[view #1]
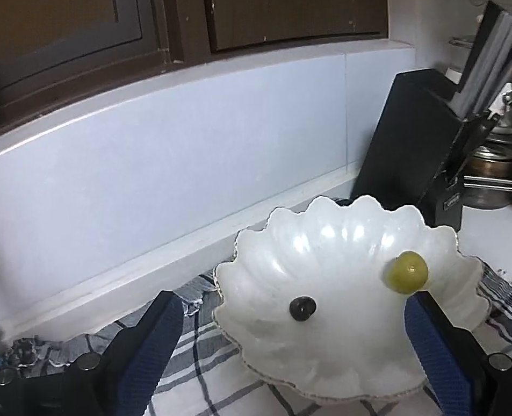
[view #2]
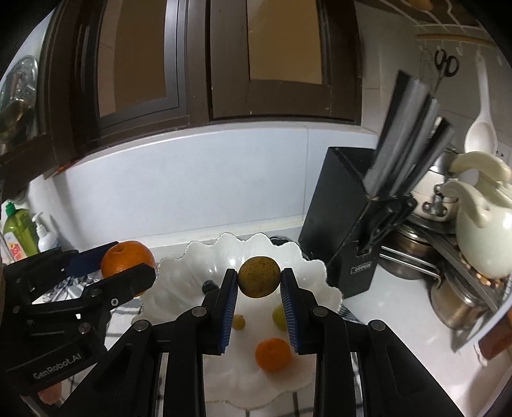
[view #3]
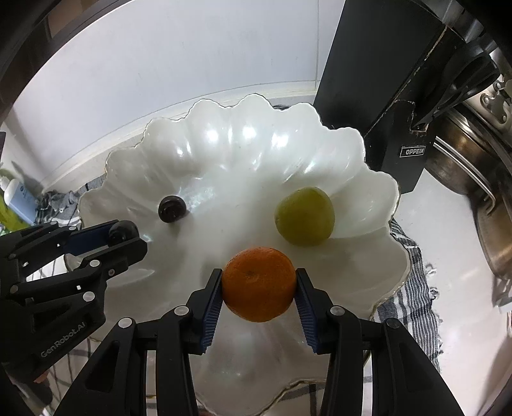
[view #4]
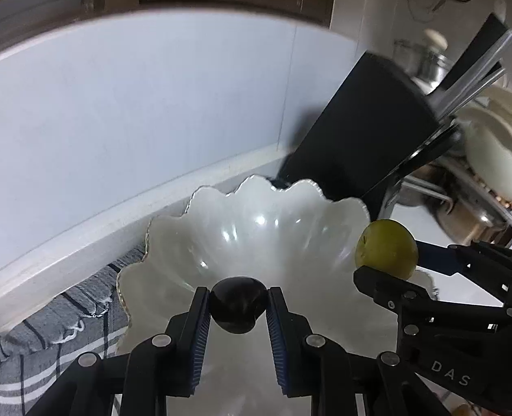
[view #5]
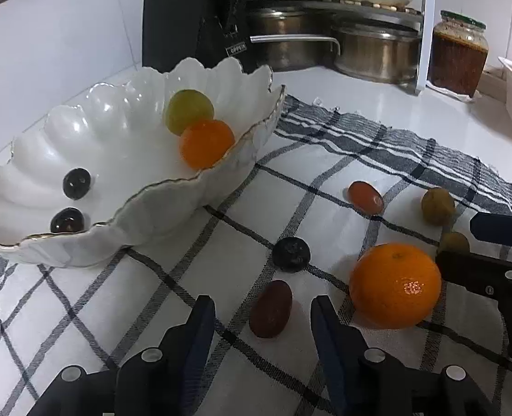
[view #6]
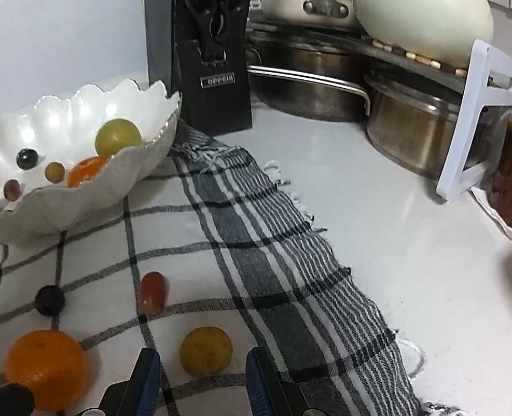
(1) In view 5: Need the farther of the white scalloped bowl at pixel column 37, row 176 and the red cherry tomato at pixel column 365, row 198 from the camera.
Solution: The white scalloped bowl
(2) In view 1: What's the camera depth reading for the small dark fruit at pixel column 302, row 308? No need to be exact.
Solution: Approx. 338 mm
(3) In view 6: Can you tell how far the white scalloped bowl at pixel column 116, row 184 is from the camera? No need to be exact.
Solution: Approx. 214 mm
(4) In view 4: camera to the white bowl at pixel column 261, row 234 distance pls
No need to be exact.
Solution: Approx. 281 mm
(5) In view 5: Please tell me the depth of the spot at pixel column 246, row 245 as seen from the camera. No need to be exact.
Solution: Approx. 177 mm
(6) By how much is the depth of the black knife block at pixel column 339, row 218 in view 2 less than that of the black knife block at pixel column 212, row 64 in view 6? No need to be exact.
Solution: 89 mm
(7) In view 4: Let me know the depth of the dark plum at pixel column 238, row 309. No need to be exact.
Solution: Approx. 104 mm
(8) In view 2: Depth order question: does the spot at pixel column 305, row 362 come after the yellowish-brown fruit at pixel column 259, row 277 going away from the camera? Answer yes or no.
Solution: Yes
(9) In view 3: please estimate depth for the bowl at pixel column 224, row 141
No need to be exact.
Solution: Approx. 215 mm
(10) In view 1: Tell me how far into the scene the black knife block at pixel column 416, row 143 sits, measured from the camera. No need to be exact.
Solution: Approx. 358 mm
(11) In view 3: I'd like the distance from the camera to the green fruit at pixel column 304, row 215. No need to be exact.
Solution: Approx. 137 mm
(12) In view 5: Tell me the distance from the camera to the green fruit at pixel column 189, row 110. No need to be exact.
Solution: Approx. 244 mm
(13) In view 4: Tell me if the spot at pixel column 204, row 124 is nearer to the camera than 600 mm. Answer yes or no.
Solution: Yes
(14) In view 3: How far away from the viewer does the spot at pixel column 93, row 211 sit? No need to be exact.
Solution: Approx. 148 mm
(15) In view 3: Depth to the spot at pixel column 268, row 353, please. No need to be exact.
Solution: Approx. 109 mm
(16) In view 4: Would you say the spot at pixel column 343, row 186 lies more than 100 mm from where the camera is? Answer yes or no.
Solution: Yes
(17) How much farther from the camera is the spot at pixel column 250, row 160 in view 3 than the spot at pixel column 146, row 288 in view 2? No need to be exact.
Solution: 103 mm
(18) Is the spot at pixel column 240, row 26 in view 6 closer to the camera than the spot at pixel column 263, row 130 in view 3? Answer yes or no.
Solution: No
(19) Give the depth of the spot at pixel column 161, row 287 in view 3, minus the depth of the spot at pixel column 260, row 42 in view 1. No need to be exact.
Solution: -269 mm
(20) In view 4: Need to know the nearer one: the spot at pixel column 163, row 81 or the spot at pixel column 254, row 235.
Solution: The spot at pixel column 163, row 81
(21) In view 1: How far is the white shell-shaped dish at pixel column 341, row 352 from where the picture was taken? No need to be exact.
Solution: Approx. 305 mm
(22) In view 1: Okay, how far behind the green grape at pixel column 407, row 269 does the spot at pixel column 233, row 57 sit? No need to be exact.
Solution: Approx. 81 mm
